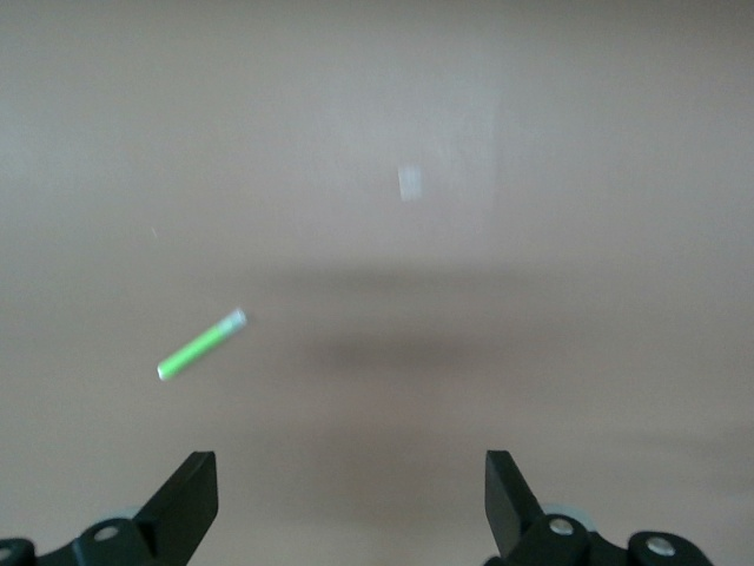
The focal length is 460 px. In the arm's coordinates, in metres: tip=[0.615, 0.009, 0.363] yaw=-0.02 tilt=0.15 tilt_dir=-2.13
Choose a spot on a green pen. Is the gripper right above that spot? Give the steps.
Green pen: at (233, 321)
Going straight down, the gripper lands at: (395, 275)
Error right in the image ≈ -0.189 m
Error up in the image ≈ -0.051 m
Image right, in the arm's axes = (cos(yaw), sin(yaw)) = (cos(-0.02), sin(-0.02)) = (1.000, -0.020)
Image up, in the arm's axes = (-sin(yaw), cos(yaw)) = (0.020, 1.000)
Move = error right * image right + error up * image up = -0.189 * (1.000, -0.020) + (-0.051) * (0.020, 1.000) = (-0.190, -0.047) m
Target = tip + move = (0.615, 0.009) + (-0.190, -0.047) = (0.425, -0.038) m
Distance to move = sqrt((-0.190)^2 + (-0.047)^2) = 0.196 m
Lined up (within 0.02 m)? 0.196 >= 0.02, so no
